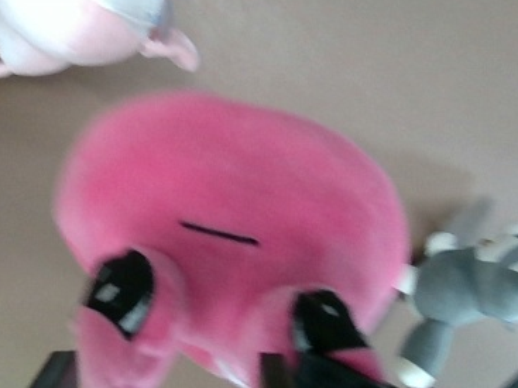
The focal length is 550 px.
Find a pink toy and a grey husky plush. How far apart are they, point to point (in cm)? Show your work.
Pink toy: pixel (216, 215), depth ≈ 23.1 cm
Grey husky plush: pixel (511, 278), depth ≈ 63.2 cm
Difference in the image plane ≈ 36.6 cm
Depth difference = 63.2 − 23.1 = 40.1 cm
Distance = √(difference in the image plane² + depth difference²) = √(36.6² + 40.1²) = 54.3 cm
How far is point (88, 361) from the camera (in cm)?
18.3
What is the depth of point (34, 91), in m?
0.475
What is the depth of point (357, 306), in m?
0.229
